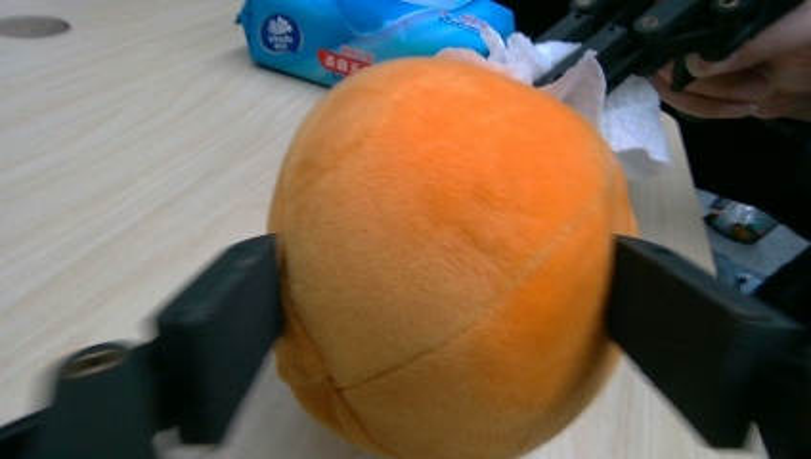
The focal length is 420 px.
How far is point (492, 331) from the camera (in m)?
0.083
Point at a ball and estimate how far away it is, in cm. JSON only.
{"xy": [440, 192], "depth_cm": 7.5}
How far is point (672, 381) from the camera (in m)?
0.073
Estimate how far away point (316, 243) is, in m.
0.079
